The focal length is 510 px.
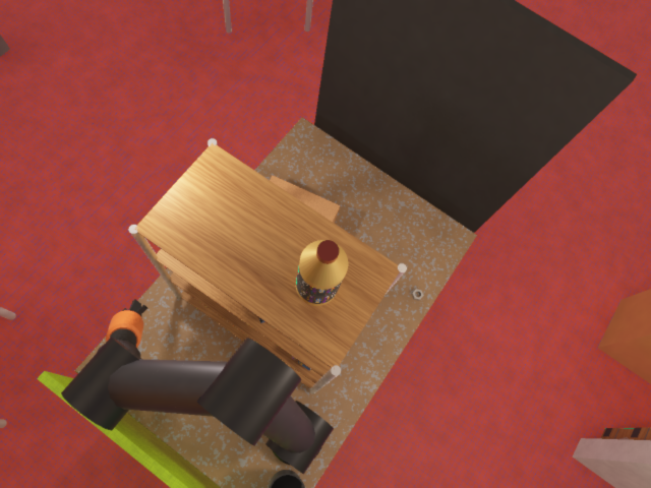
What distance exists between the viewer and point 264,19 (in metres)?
2.486

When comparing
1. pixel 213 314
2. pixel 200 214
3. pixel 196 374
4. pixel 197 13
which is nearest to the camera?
pixel 196 374

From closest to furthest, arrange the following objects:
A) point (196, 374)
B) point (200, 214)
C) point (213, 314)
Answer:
point (196, 374) → point (200, 214) → point (213, 314)

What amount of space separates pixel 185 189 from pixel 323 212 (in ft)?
1.561

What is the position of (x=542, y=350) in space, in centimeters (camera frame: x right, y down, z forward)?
(88.1, 43.1, 206.0)

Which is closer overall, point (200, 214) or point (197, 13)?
point (200, 214)

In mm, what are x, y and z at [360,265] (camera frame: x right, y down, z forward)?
(60, 37, 863)

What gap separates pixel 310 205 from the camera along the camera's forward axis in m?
1.292

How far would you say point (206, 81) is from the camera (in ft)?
7.646

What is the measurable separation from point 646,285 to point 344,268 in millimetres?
2027

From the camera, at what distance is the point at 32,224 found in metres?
2.019

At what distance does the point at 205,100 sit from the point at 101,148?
0.501 meters

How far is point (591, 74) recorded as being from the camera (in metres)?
0.943

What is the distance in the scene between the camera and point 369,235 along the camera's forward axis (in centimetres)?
138.2

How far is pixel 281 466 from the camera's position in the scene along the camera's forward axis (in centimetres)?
116.4

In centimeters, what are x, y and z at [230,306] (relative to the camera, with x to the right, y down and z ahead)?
(-18.1, 11.9, 96.8)

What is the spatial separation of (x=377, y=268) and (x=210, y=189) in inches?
12.64

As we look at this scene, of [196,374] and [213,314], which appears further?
[213,314]

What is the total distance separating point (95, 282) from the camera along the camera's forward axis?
1967 mm

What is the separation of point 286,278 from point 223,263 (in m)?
0.107

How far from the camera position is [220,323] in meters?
1.254

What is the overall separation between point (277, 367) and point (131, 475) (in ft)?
4.608

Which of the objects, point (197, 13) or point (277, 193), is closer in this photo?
point (277, 193)
